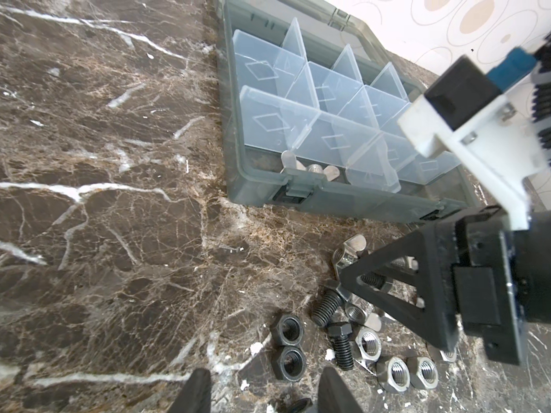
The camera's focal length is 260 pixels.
**How far is the black hex-head screw at pixel (x=338, y=330) beyond where the jaws currently end, along the gripper axis?
1) 9 centimeters
2) 4 centimeters
3) 2 centimeters
4) 1 centimeter**
1) 9 centimeters

**Is the gap between the fingertips and the grey translucent organiser box at pixel (x=314, y=98) smaller than 10 centimeters?
1) Yes
2) No**
2) No

**In the photo, does the black hex-head screw at pixel (x=338, y=330) appear to the left of the hand?
1) Yes
2) No**
2) No

